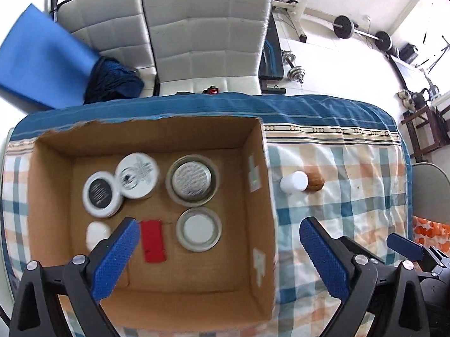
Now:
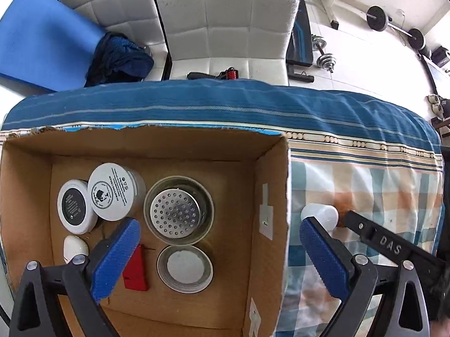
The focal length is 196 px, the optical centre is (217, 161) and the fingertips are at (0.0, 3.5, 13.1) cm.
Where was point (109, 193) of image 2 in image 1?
[135, 176]
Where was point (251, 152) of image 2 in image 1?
[237, 137]
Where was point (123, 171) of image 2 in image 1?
[146, 158]
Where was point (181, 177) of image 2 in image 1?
[191, 156]
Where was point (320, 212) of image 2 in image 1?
[293, 177]
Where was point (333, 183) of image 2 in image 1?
[301, 159]
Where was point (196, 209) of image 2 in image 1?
[205, 174]
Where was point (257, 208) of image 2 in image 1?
[247, 176]
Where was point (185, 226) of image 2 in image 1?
[199, 189]
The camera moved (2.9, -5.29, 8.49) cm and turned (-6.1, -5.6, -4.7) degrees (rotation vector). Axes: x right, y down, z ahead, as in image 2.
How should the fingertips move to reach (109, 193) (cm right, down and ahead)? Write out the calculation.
Match in image 1: (135, 176)
Lens distortion: too large to triangulate
Depth by eye: about 19.5 cm
Right of the camera: about -12.3 cm
Down from the camera: about 3.6 cm
From the fingertips = (right, down, depth) - fingertips = (-12.3, 3.6, 19.5) - (0.0, 3.5, 13.1) = (-12.3, 0.1, 6.4) cm
Between the fingers? no
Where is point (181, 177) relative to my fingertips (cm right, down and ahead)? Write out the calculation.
Match in image 1: (191, 156)
Lens distortion: small
Corrected for the turn = (191, 156) rotated by (6.1, 5.6, 4.7) degrees = (212, 134)
Shift in y = 134 - 177 = -43 px
Pixels from centre = 134 - 161 = -27 px
Depth = (focal length * move down - pixels from centre * move ahead) / shift = (196 * (-5.29) - (-27) * 8.49) / (-43) = (-1036.84 - (-229.23)) / (-43) = -807.61 / (-43) = 18.8 cm
Right of the camera = (x - centre x) * depth / focal length = (181 - 217) * 18.8 / 196 = -3.5 cm
Down from the camera = (y - centre y) * depth / focal length = (177 - 161) * 18.8 / 196 = 1.5 cm
From the fingertips = (right, down, depth) - fingertips = (-3.5, 1.5, 18.8) - (0.0, 3.5, 13.1) = (-3.5, -2.0, 5.7) cm
Between the fingers? no
